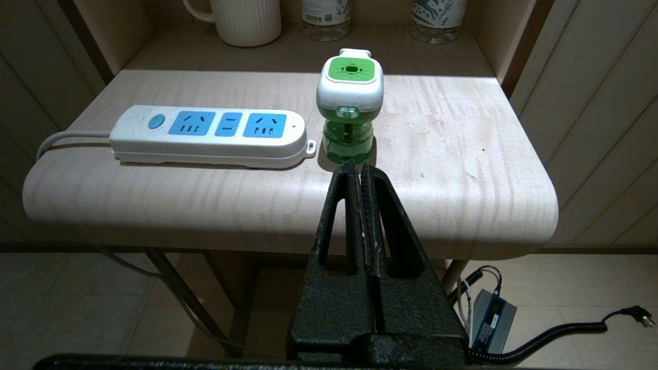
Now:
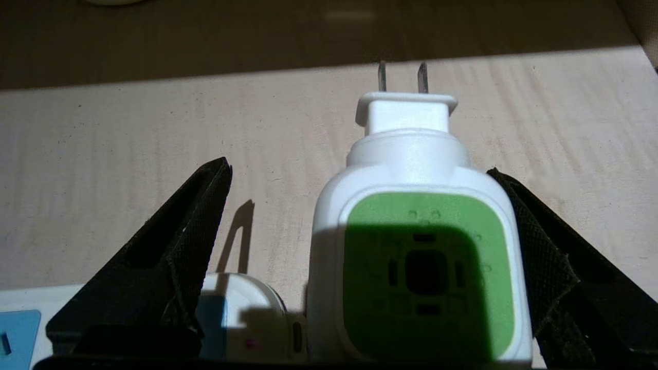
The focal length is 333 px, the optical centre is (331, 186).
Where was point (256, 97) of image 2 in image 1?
[305, 80]
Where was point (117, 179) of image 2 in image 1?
[238, 101]
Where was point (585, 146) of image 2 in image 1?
[459, 106]
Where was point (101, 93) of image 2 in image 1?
[233, 74]
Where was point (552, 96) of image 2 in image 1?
[447, 89]
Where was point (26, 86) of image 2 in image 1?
[199, 70]
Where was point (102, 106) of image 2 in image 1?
[233, 78]
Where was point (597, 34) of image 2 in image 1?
[475, 71]
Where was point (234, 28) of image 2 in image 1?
[298, 57]
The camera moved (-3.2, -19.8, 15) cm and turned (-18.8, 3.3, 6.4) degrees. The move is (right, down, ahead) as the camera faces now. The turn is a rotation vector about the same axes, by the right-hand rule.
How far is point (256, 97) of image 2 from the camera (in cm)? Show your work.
Same point in image 1: (305, 80)
Lens distortion: small
Without the rotation = (305, 80) rotated by (18.8, -3.3, -6.4) degrees = (258, -56)
Disparity in y = -56 - 97 = -153 px
Pixels from centre = -56 - 186 = -242 px
Depth = (focal length * move down - pixels from centre * move ahead) / disparity = (333 * (-19.8) - (-242) * 15) / (-153) = (-6593.4 - (-3630)) / (-153) = -2963.4 / (-153) = 19.4 cm
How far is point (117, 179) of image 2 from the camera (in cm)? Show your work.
Same point in image 1: (238, 101)
Lens distortion: small
Without the rotation = (238, 101) rotated by (18.8, -3.3, -6.4) degrees = (183, -19)
Disparity in y = -19 - 179 = -198 px
Pixels from centre = -19 - 186 = -205 px
Depth = (focal length * move down - pixels from centre * move ahead) / disparity = (333 * (-19.8) - (-205) * 15) / (-198) = (-6593.4 - (-3075)) / (-198) = -3518.4 / (-198) = 17.8 cm
